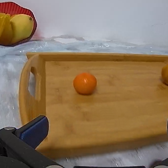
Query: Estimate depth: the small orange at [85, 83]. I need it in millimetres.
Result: I'd estimate 285 mm.
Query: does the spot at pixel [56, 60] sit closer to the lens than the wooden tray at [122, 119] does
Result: no
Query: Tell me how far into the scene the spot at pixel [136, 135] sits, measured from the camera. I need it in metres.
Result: Looks like 0.200 m.
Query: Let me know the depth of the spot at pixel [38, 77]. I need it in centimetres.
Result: Its depth is about 31.7 cm.
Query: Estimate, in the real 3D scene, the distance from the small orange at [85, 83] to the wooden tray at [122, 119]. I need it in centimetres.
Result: About 8.0 cm.
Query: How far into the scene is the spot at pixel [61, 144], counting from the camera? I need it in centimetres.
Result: Its depth is about 18.4 cm.
